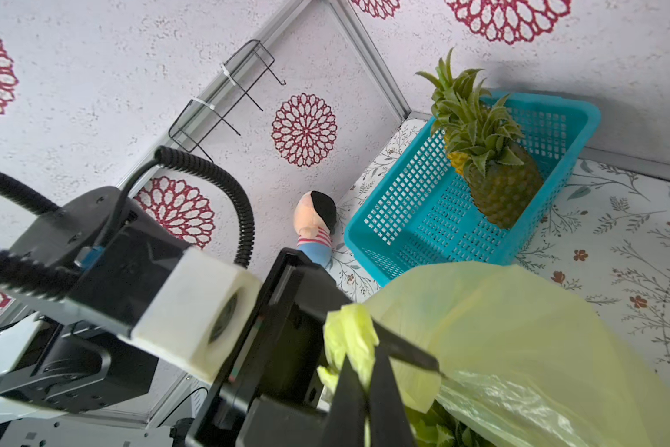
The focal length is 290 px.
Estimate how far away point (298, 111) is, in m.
0.703
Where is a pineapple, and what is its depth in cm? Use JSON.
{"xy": [499, 170], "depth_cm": 38.2}
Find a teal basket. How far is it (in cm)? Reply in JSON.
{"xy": [418, 222], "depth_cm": 58.0}
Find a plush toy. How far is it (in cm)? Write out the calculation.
Position in the image: (314, 221)
Endpoints: (293, 224), (332, 231)
Apparent size = sqrt((332 - 293)**2 + (231 - 224)**2) = 40 px
Actual size ~ 8.8 cm
Distance = focal length * actual size / apparent size = 290 * 8.8 / 40 = 63.8 cm
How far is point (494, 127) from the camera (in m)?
0.362
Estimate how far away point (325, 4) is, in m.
0.653
